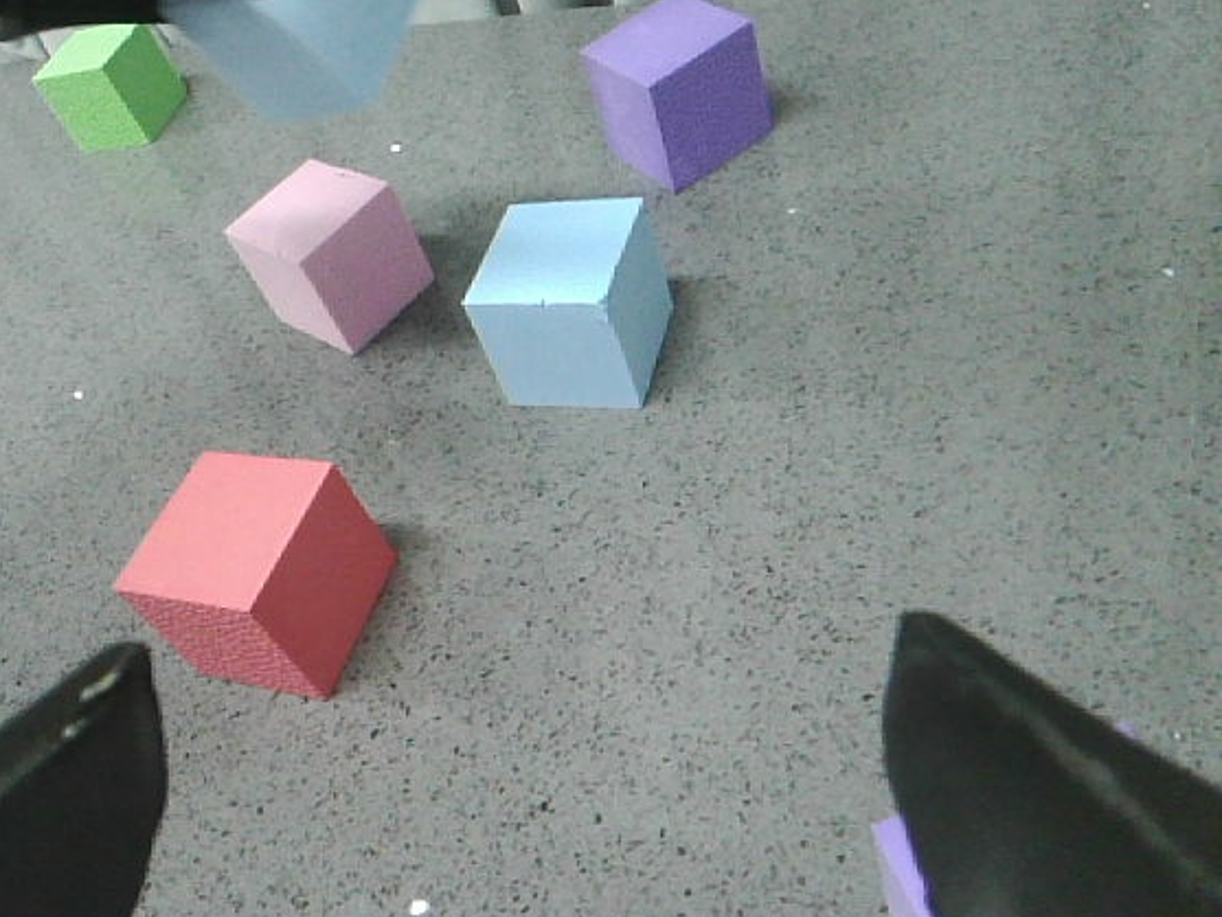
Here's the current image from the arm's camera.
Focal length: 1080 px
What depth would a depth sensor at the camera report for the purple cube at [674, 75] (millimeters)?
483
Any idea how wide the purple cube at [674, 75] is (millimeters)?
84
